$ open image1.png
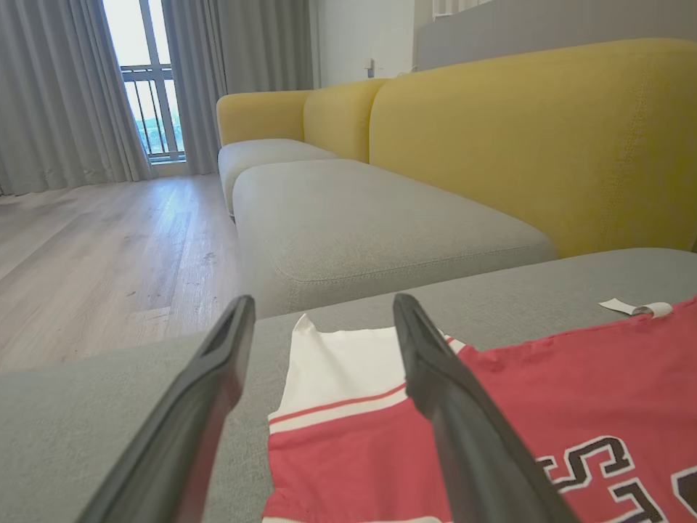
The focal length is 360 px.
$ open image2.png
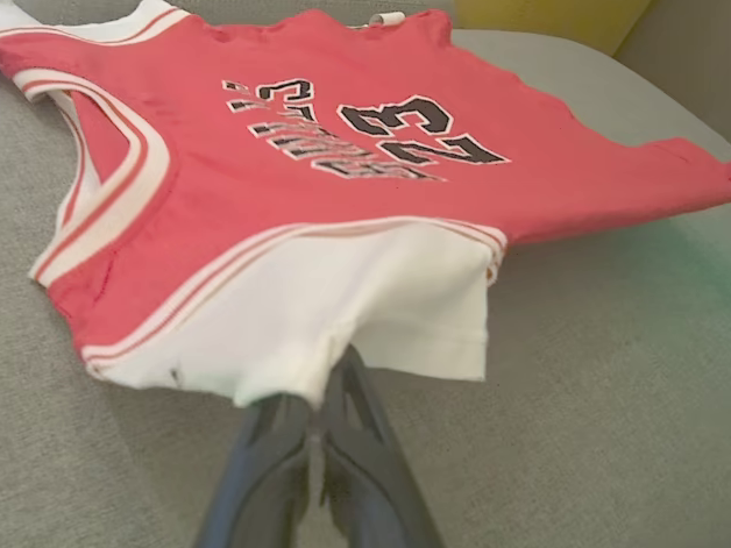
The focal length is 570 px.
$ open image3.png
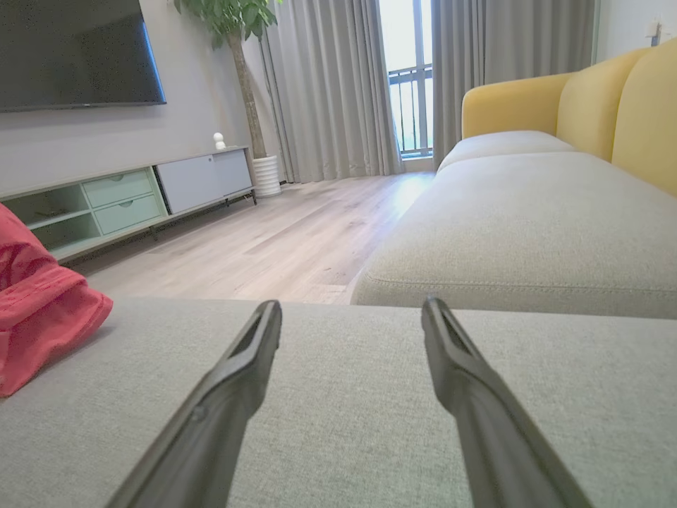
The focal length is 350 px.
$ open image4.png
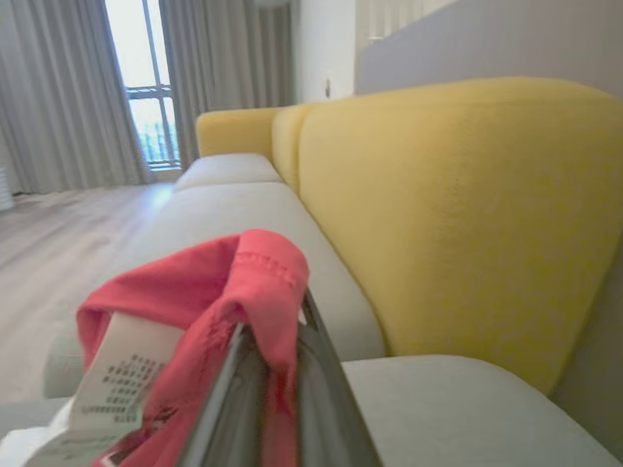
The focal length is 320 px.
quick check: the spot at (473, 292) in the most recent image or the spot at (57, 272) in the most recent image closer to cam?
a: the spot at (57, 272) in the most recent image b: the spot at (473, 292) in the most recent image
b

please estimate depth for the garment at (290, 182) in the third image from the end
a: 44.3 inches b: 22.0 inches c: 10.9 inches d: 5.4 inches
c

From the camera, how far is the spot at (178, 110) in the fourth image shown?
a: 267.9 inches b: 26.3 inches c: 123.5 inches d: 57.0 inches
c

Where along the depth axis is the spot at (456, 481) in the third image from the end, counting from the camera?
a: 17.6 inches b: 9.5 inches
b

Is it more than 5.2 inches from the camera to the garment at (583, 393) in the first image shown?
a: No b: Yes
b

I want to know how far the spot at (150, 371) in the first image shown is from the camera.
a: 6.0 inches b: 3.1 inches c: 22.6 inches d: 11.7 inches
d

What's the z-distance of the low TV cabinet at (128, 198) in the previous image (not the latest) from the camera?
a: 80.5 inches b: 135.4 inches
a

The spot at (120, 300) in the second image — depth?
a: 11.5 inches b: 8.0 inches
b

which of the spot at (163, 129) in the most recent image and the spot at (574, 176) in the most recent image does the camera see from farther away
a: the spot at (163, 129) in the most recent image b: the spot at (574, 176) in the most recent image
a

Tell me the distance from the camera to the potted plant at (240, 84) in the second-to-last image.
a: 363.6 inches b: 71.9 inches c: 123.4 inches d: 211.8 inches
c

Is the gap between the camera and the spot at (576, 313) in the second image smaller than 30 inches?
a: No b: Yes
b

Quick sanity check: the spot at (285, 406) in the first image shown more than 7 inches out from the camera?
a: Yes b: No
a

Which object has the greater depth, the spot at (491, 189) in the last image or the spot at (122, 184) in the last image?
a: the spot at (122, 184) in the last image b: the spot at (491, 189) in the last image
a

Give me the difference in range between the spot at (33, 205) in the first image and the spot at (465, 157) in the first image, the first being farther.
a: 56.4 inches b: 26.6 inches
a

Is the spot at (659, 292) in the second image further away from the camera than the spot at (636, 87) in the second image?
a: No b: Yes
a

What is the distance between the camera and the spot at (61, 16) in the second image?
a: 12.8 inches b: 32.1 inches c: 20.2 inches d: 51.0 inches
c

